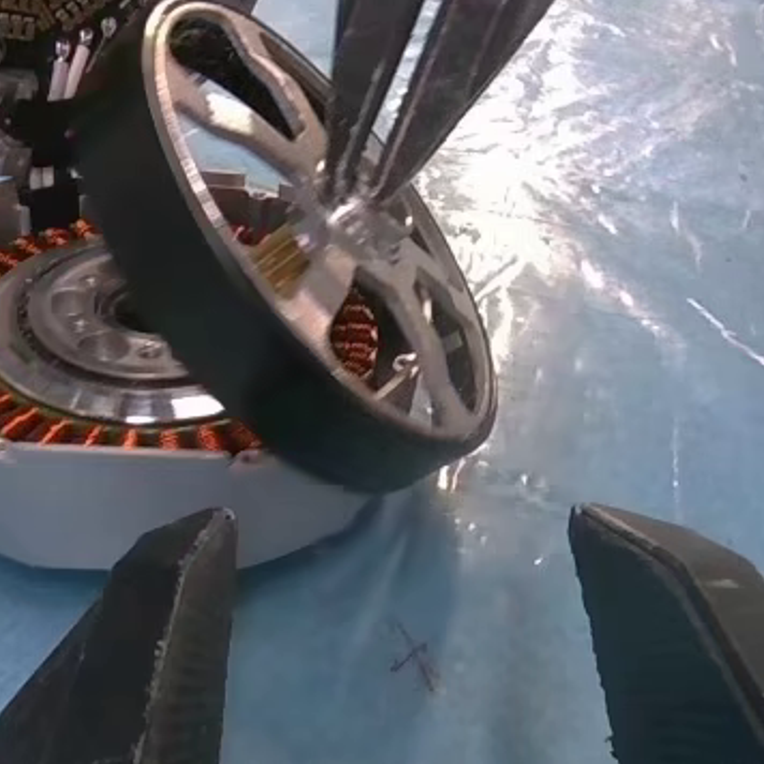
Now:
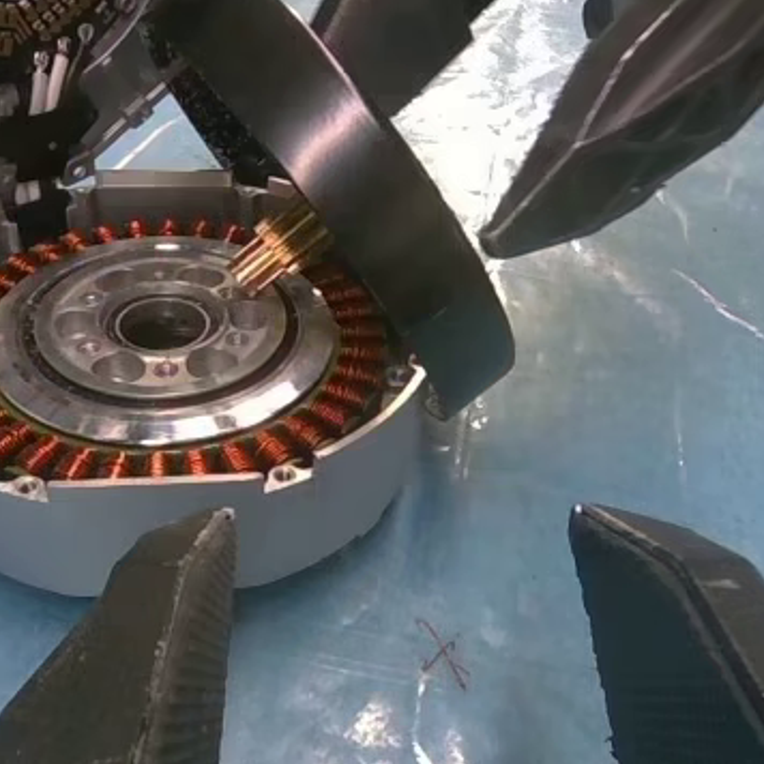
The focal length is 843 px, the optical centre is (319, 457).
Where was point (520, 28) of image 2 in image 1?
[548, 61]
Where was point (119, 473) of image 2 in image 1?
[90, 443]
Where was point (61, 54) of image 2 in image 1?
[82, 45]
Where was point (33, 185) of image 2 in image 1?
[47, 171]
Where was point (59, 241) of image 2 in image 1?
[68, 228]
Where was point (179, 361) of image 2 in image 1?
[163, 344]
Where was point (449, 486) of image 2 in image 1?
[434, 494]
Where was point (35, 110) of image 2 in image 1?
[53, 96]
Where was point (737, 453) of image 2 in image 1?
[734, 478]
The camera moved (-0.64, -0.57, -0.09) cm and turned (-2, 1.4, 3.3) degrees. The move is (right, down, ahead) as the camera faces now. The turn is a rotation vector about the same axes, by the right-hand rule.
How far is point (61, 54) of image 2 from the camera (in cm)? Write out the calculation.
Same point in image 1: (82, 45)
Lens distortion: too large to triangulate
Depth by eye ≈ 14.3 cm
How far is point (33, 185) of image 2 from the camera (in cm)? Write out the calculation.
Same point in image 1: (47, 171)
Lens distortion: small
Corrected for the turn = (47, 171) rotated by (2, -1.4, -3.3) degrees = (3, 152)
Shift in y = 152 - 185 = -33 px
Pixels from centre = 152 - 457 = -305 px
Depth = (focal length · move down - pixels from centre · move ahead) / shift = (843 · (-0.57) - (-305) · (-0.09)) / (-33) = (-480.51 - 27.45) / (-33) = -507.96 / (-33) = 15.4 cm
